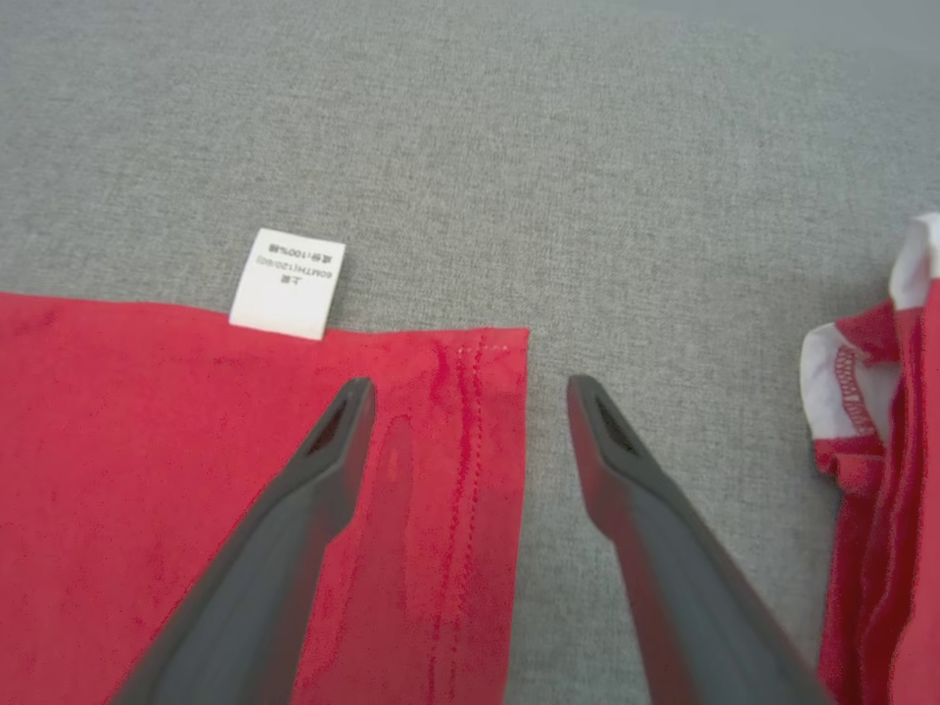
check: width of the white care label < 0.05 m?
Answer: yep
